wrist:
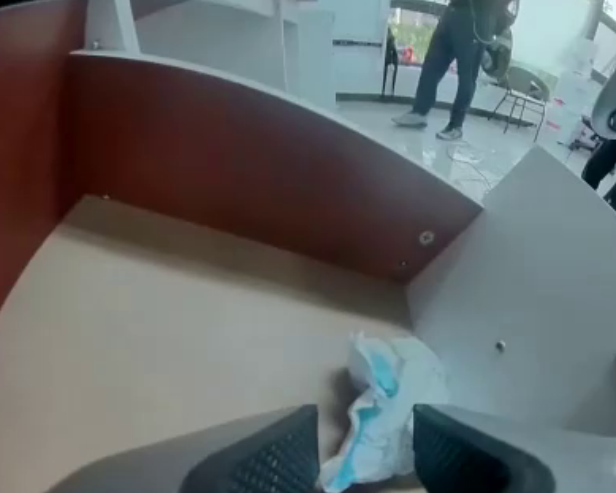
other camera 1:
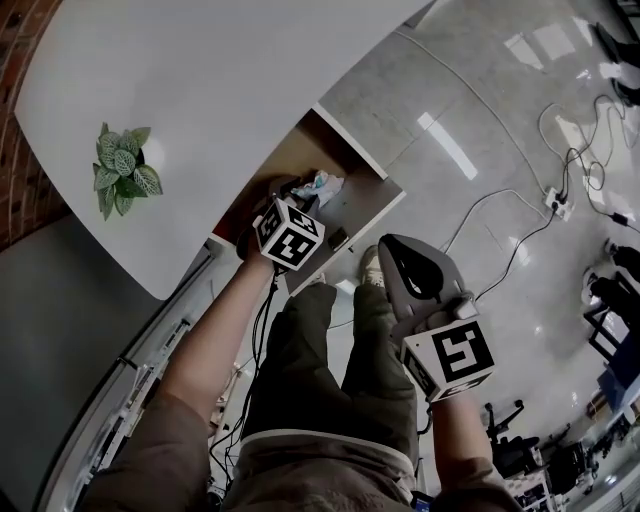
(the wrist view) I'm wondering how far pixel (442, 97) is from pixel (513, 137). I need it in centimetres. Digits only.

83

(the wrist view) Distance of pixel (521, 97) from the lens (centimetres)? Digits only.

157

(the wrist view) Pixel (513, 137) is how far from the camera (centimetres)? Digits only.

170

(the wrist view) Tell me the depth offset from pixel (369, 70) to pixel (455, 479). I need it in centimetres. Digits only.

-204

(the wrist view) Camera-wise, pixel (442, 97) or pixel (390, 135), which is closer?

pixel (390, 135)

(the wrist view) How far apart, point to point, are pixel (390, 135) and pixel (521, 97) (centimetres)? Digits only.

155

